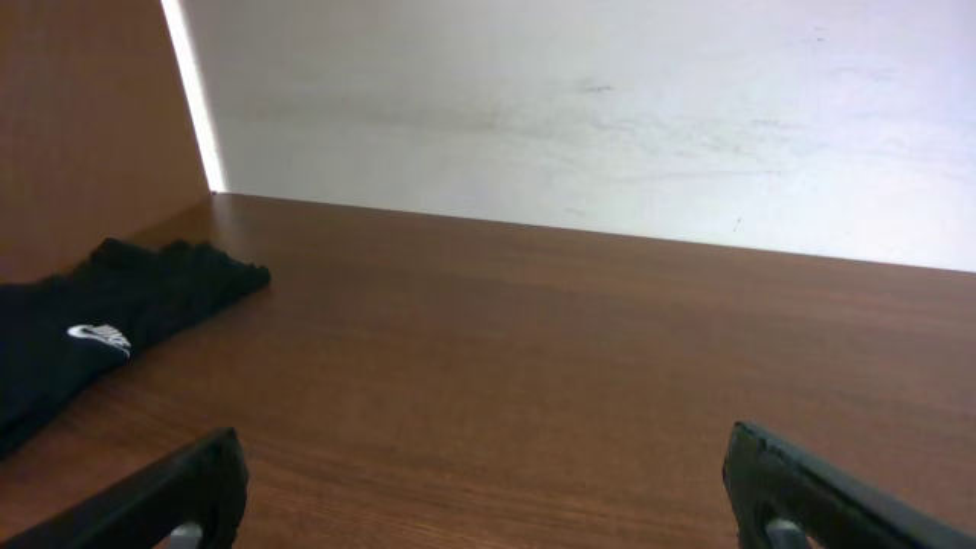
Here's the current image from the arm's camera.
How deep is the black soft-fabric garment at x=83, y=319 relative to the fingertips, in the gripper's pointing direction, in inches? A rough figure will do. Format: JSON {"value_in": 10}
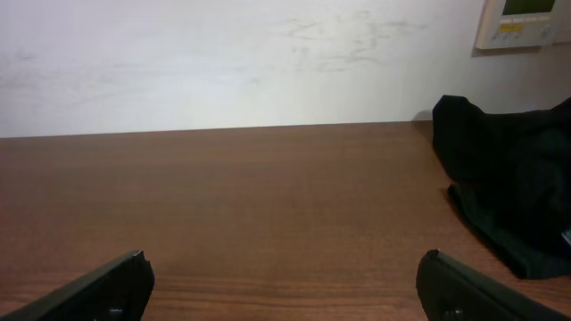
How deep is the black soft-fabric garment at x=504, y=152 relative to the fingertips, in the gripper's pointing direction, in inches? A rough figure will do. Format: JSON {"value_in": 10}
